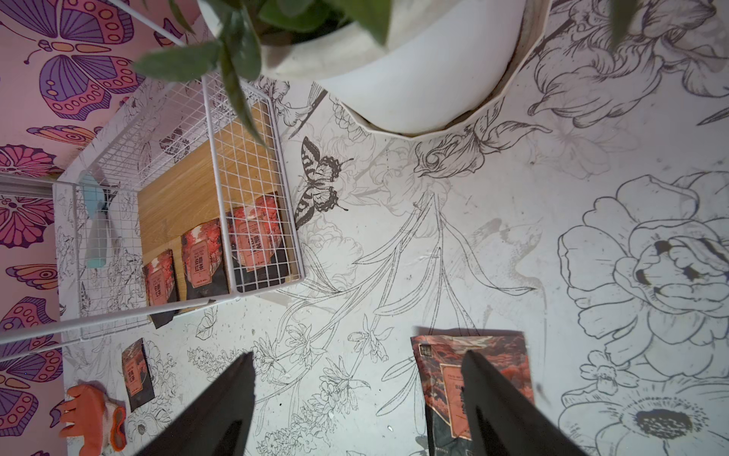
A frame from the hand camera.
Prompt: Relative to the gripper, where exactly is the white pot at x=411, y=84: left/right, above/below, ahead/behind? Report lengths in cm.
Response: 2.5 cm right, 8.9 cm up and 7.9 cm forward from the fingertips.

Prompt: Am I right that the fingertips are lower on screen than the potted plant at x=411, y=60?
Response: Yes.

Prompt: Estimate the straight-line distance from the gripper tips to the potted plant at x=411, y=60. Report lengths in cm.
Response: The potted plant is 11.8 cm away.

